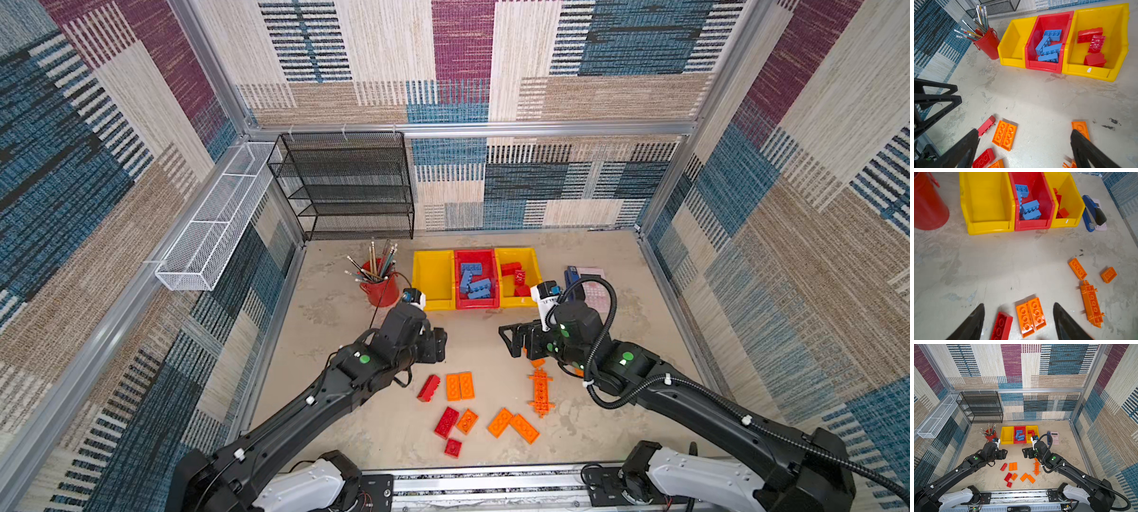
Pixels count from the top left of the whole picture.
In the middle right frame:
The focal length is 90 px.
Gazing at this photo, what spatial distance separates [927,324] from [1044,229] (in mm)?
377

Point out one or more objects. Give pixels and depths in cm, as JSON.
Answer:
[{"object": "red brick", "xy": [1001, 326], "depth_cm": 20.3}]

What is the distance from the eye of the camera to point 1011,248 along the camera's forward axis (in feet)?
0.919

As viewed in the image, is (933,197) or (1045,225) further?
(1045,225)

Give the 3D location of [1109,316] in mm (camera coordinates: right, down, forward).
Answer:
(268, 184, 335)

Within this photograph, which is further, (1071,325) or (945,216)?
(945,216)

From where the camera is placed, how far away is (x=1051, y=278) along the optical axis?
30.0 cm

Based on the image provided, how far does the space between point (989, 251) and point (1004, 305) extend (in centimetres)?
14.0

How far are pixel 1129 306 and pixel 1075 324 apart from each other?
18.55 inches

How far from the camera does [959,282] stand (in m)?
0.215

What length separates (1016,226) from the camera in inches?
10.24

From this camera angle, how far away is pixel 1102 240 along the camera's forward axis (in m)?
0.433

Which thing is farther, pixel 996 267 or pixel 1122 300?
pixel 1122 300

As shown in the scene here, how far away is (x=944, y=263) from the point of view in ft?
0.700

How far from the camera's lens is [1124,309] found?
0.366m

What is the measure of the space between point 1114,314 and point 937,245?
1.867 feet

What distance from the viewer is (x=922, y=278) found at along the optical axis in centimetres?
19.2

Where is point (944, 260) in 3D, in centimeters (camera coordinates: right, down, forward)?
(-19.9, 1.0, 21.5)
